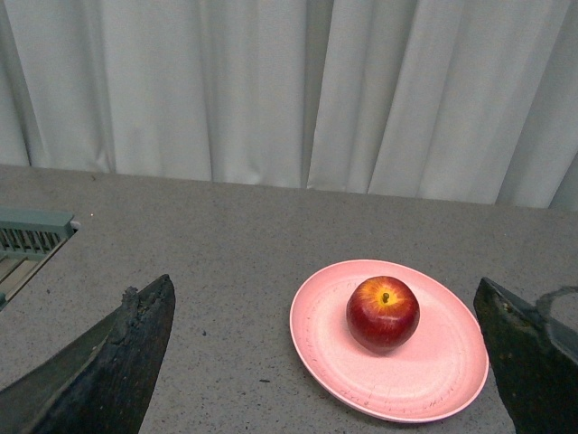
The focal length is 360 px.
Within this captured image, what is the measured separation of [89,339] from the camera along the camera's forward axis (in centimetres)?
7.2

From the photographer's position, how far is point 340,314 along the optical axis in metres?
0.456

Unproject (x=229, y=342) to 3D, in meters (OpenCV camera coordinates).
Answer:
(-0.068, 0.139, 0.418)

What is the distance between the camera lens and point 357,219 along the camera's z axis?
26.15 inches

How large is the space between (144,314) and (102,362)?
0.58 inches

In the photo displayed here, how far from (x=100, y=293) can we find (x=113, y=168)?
1.277ft

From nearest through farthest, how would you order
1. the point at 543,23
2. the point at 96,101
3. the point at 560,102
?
the point at 543,23
the point at 560,102
the point at 96,101

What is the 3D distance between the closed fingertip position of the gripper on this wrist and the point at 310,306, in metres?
0.363

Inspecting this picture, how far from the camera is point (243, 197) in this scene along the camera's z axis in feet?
2.318

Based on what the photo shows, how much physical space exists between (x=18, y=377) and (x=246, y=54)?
0.552m

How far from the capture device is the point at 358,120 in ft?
2.208

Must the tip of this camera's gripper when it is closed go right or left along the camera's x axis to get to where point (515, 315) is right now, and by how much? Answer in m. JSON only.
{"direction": "right", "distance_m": 0.042}

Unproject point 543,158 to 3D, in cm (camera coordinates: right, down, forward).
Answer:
(49.2, -12.3, 68.9)

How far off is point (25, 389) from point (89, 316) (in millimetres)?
439

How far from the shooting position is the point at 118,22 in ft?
1.977

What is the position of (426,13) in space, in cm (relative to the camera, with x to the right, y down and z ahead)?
(21.4, -32.4, 55.3)

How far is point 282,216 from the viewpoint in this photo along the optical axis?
2.152 ft

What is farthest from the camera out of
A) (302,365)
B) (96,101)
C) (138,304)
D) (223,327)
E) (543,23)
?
(96,101)

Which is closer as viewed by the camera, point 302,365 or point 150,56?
point 302,365

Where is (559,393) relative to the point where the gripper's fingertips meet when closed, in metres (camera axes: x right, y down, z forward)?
(0.044, 0.016, -0.030)

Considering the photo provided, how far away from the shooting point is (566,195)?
73.4 cm

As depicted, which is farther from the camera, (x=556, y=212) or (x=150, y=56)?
(x=556, y=212)

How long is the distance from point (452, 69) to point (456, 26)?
2.70 inches

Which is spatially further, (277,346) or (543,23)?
(543,23)

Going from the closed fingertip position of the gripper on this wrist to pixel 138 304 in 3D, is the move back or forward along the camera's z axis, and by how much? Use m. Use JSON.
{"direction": "back", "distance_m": 0.019}

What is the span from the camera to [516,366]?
8.3 cm

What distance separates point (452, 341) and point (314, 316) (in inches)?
6.51
